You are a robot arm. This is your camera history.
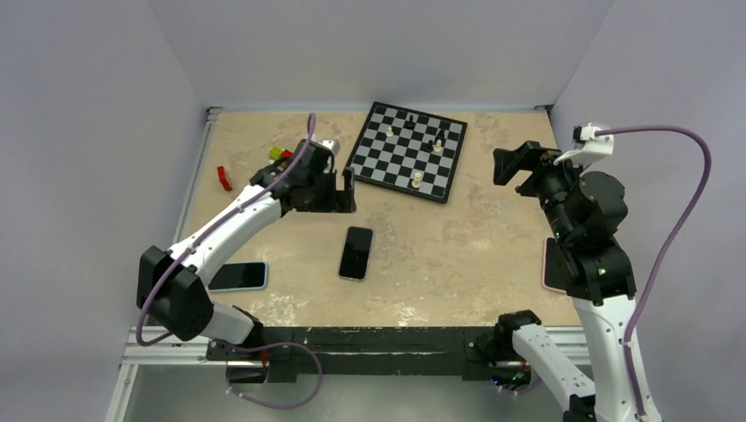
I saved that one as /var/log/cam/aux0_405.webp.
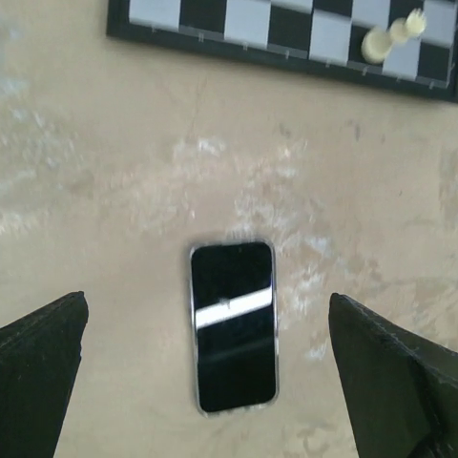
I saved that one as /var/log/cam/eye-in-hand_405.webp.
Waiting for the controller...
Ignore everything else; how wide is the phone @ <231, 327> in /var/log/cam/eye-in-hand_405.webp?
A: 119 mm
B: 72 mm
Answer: B
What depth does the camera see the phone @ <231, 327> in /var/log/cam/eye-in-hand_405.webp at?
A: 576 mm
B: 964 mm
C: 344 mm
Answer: C
